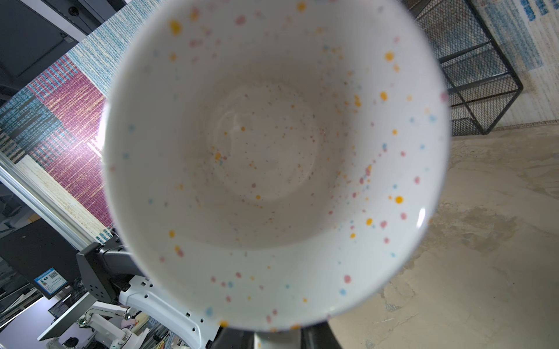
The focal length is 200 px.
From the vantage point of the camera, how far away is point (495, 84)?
421 millimetres

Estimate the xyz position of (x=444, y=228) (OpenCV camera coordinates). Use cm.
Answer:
(33.0, 10.4, 38.6)

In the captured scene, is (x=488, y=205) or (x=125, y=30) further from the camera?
(x=125, y=30)

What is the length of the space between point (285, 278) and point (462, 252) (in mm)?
418

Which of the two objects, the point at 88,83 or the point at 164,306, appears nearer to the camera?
the point at 164,306

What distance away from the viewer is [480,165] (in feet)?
1.41

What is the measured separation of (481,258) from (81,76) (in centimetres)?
104.5

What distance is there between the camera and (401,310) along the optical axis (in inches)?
13.14

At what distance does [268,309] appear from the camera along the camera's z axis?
0.06 metres

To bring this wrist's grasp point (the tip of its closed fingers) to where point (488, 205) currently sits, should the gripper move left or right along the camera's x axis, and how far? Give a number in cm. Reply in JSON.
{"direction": "right", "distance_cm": 38.9}

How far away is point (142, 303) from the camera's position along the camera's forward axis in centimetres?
38.0

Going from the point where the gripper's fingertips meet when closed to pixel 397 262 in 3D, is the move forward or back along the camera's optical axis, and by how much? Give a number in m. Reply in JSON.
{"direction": "back", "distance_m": 0.038}

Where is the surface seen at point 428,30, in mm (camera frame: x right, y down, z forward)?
(358, -311, 461)

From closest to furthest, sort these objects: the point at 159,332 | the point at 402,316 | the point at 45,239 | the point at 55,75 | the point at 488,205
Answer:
the point at 402,316 < the point at 488,205 < the point at 55,75 < the point at 45,239 < the point at 159,332

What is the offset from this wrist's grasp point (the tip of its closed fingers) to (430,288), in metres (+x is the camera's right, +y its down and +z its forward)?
(0.258, 0.131, 0.234)

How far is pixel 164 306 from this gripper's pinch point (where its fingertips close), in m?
0.41

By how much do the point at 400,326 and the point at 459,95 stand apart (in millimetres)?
515

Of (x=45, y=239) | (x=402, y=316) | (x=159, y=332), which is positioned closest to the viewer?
(x=402, y=316)

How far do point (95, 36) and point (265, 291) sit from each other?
2.878 feet

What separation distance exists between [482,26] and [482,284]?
0.43 meters

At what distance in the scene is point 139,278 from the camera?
38.8 centimetres

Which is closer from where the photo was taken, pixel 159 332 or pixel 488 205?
pixel 488 205

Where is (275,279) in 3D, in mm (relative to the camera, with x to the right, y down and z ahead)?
(0, 36, 71)

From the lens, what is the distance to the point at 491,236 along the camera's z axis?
0.32m

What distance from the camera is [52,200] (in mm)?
608

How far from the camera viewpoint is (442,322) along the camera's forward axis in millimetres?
286

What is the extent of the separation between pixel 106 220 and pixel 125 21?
595 mm
